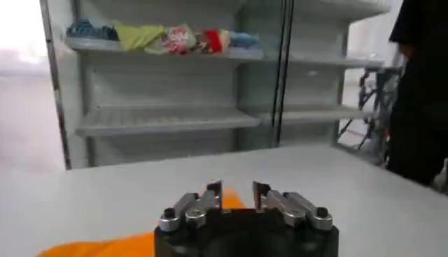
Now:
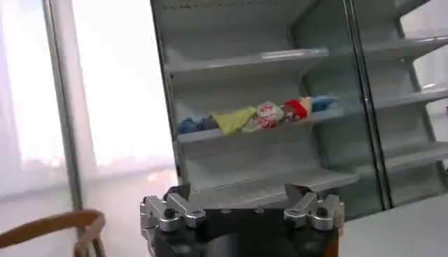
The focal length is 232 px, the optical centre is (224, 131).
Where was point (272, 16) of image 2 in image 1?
out of view
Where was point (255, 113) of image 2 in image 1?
[165, 34]
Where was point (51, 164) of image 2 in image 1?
out of view
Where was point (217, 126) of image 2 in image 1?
[117, 38]
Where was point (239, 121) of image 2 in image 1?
[143, 38]
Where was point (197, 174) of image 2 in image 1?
[101, 89]
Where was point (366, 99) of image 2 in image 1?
[283, 47]
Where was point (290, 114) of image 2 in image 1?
[204, 44]
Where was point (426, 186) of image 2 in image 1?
[318, 141]
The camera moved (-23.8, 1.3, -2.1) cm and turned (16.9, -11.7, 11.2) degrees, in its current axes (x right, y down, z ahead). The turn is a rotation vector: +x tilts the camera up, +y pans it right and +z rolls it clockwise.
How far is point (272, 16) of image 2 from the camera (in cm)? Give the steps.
Match in image 1: out of view, so can't triangulate
Depth ≈ 149.9 cm
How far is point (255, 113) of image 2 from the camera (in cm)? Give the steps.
Match in image 1: (165, 34)
Lens distortion: small
Corrected for the turn = (165, 34) rotated by (-16.9, 11.7, -11.2) degrees = (206, 116)
Disparity in x = 206 − 255 = -49 px
Pixels from centre = 206 − 224 = -18 px
Depth = (focal length × move right − pixels from centre × move ahead) ÷ disparity = (232 × (-23.8) − (-18) × (-2.1)) ÷ (-49) = (-5521.6 − 37.8) ÷ (-49) = -5559.4 ÷ (-49) = 113.5 cm
